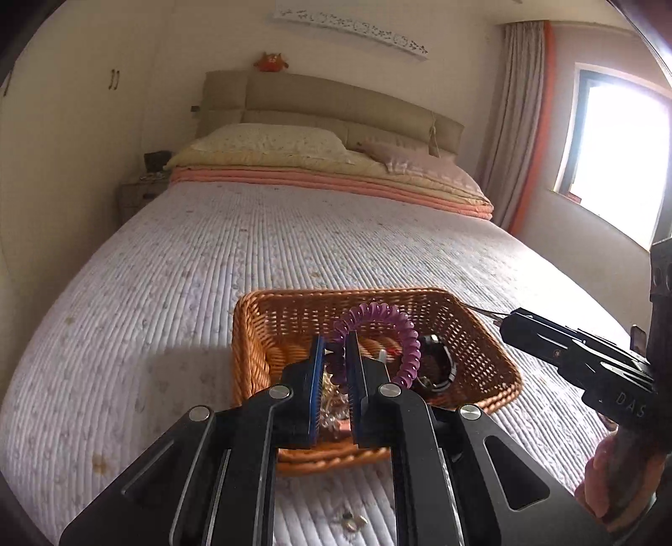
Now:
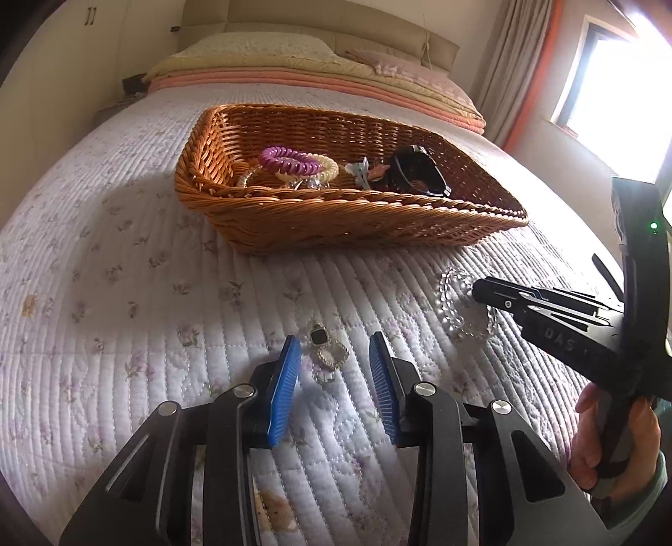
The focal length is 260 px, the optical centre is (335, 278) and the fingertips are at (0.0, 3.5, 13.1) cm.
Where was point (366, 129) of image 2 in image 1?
[385, 302]
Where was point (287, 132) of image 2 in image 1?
[313, 315]
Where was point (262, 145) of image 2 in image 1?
[291, 329]
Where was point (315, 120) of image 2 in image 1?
[338, 304]
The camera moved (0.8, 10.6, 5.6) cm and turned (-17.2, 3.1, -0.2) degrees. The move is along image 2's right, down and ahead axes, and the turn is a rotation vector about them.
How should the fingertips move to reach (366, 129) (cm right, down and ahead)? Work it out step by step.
Match in image 1: (385, 302)
Lens distortion: too large to triangulate
Estimated depth ≈ 25.8 cm
Right of the camera ≈ 3.5 cm
Down from the camera ≈ -16.9 cm
From the fingertips = (right, down, depth) − fingertips = (3.5, -16.9, 25.8) − (0.0, 3.5, 13.1) = (3.5, -20.4, 12.7) cm
Between the fingers? no
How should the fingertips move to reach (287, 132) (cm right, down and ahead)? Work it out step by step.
Match in image 1: (313, 315)
Lens distortion: too large to triangulate
Estimated depth ≈ 23.2 cm
Right of the camera ≈ -4.9 cm
Down from the camera ≈ -14.8 cm
From the fingertips = (right, down, depth) − fingertips = (-4.9, -14.8, 23.2) − (0.0, 3.5, 13.1) = (-4.9, -18.3, 10.1) cm
Between the fingers? no
